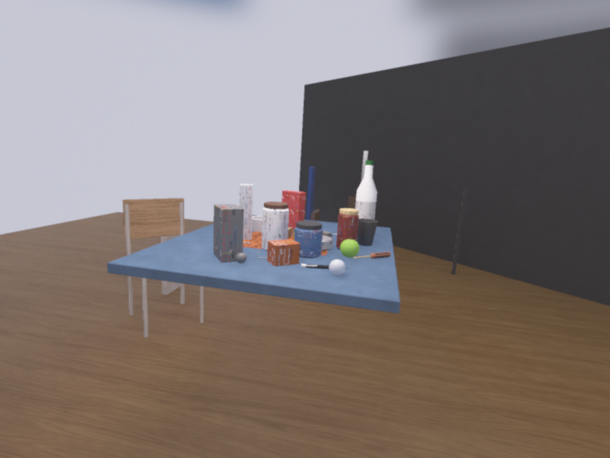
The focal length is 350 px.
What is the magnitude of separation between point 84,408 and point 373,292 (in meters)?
1.609

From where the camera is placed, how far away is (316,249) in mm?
1069

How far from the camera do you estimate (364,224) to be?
1.245m

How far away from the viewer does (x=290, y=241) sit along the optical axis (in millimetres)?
1014

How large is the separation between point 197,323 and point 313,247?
177.9 cm

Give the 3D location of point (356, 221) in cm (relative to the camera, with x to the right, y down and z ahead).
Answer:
(17.1, -2.4, 117.0)

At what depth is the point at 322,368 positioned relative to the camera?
81.72 inches

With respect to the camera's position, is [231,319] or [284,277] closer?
[284,277]

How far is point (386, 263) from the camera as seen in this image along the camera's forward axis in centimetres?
106.6

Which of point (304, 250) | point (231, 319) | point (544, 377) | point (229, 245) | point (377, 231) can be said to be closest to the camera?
point (229, 245)

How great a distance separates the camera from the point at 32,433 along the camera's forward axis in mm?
1494

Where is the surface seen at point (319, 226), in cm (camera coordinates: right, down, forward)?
(4.3, -0.8, 106.4)

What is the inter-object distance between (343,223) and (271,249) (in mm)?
294

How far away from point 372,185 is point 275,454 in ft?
3.816

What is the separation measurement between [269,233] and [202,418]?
1071 mm

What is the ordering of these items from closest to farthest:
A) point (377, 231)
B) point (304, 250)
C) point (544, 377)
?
1. point (304, 250)
2. point (377, 231)
3. point (544, 377)

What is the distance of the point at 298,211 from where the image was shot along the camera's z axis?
4.465 ft

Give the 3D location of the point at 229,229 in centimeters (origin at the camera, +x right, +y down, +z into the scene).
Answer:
(-20.7, 0.1, 97.1)

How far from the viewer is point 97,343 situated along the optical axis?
220.1cm

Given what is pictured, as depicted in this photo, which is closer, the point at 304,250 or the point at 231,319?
the point at 304,250

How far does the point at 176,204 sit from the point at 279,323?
1.176 m

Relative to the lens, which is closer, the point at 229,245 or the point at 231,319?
the point at 229,245

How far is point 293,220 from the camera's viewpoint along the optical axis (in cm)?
138.2
